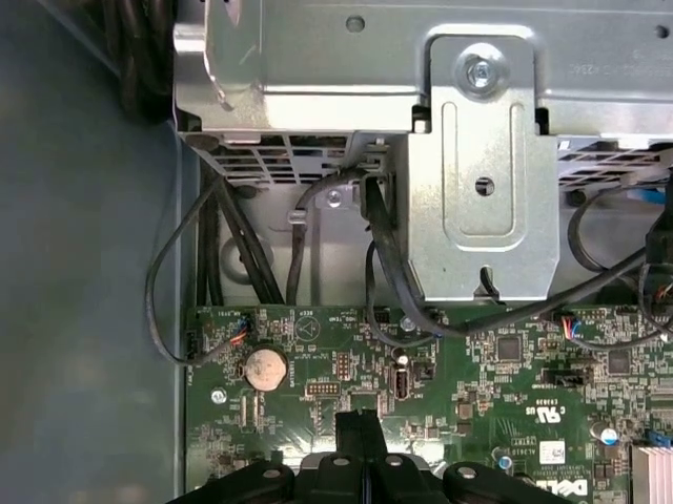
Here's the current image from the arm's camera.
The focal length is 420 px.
Can you tell how far pixel (277, 359) is from the camera?
Around 20.2 cm

How far does pixel (613, 386) lie from the point of view of this shot?
Around 21.2 cm

Identify the one closer to the camera: pixel (46, 384) or pixel (547, 180).
Pixel (46, 384)

How far into the scene is pixel (583, 383), counting from the camera?
Around 20.2 cm

What distance is pixel (219, 150) from the camera at?
Around 15.5 cm

